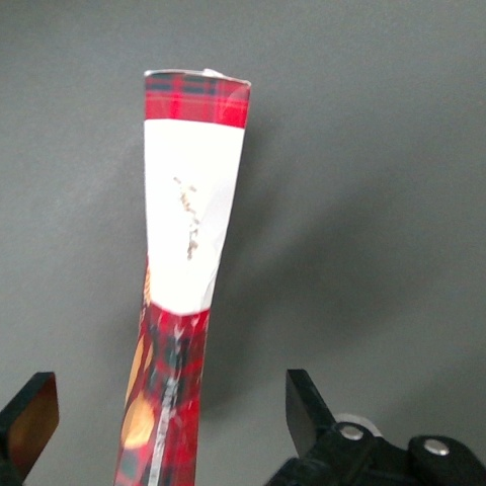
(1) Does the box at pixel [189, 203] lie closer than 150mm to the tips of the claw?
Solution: Yes
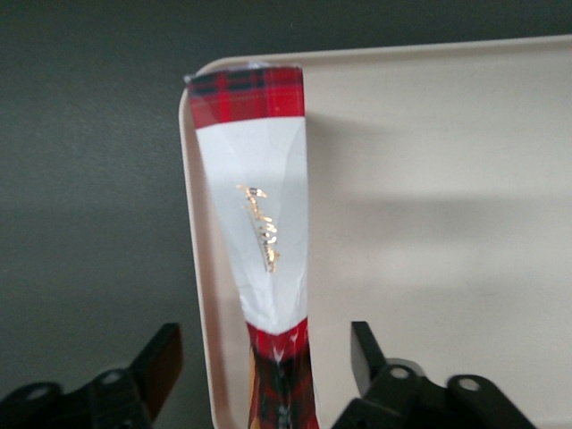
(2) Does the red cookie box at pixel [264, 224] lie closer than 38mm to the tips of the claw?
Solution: No
